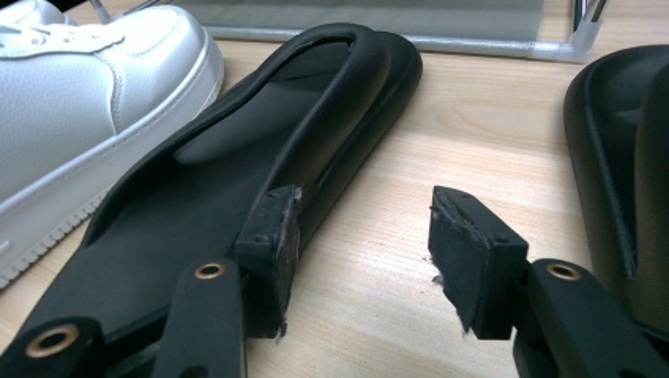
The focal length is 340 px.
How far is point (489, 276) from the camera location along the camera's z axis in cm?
7.0

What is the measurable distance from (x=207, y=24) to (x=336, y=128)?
281mm

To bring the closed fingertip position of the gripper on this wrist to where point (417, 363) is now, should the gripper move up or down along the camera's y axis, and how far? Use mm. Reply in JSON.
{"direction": "down", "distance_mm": 57}

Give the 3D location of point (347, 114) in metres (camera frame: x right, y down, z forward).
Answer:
(0.006, -0.035, 0.159)

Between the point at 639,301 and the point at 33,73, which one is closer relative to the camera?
the point at 639,301

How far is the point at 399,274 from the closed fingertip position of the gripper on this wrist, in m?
0.05

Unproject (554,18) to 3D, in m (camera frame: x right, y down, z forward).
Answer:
(0.173, -0.134, 0.267)

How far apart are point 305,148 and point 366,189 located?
55 millimetres

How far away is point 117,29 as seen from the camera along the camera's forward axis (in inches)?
8.86

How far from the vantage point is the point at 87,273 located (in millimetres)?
164

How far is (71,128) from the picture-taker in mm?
179

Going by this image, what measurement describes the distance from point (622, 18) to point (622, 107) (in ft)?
0.45

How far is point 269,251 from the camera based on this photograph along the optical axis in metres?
0.07

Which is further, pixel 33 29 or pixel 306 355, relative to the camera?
pixel 33 29

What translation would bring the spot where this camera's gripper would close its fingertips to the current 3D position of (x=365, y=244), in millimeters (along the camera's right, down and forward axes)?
(6, 20, 48)

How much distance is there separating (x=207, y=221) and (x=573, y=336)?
15.7 centimetres

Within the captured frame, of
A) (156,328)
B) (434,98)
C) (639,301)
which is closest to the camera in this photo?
(156,328)

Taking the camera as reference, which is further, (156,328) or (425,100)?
(425,100)

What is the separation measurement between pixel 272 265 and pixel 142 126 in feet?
0.59

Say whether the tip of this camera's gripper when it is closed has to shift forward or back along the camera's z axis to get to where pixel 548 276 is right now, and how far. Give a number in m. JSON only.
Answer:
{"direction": "back", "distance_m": 0.048}

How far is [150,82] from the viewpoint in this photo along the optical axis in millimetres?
212

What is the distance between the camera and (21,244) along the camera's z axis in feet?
0.57

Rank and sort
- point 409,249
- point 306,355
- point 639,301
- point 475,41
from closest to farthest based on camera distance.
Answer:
1. point 639,301
2. point 306,355
3. point 409,249
4. point 475,41

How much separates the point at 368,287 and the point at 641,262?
3.78 inches

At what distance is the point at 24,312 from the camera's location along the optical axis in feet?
0.54

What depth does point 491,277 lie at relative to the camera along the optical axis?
0.07m

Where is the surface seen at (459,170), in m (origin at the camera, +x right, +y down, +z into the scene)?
(0.066, -0.009, 0.181)
